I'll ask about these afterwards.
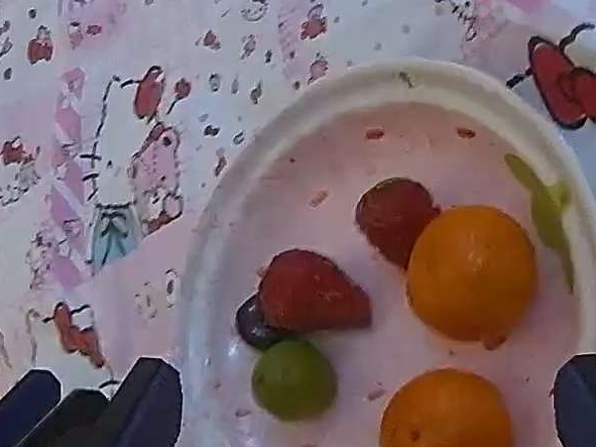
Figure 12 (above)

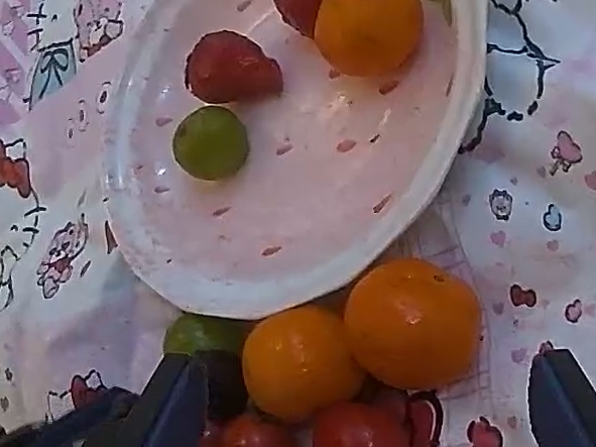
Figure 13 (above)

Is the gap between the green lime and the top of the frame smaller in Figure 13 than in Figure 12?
yes
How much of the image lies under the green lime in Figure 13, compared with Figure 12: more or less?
more
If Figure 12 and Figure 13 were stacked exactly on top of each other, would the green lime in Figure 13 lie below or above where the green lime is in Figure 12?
above
